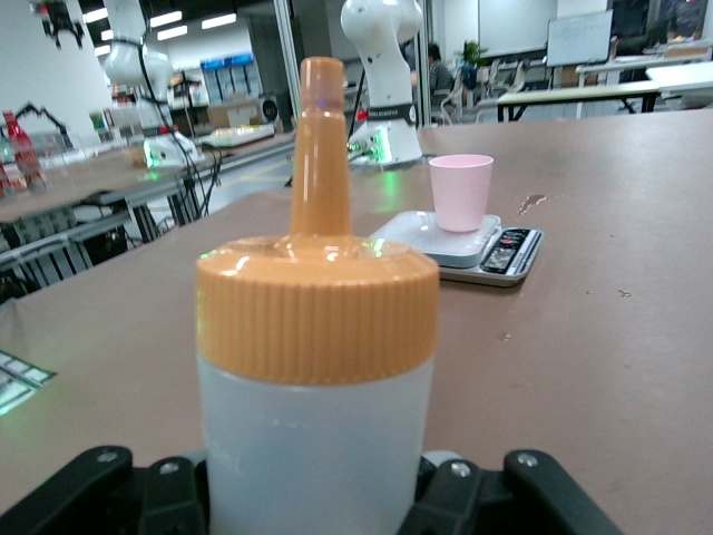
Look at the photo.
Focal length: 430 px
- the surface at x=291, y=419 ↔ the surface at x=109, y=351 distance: 46.2 cm
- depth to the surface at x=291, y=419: 7.0 cm
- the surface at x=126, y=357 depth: 43.6 cm
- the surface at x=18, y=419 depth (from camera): 36.6 cm
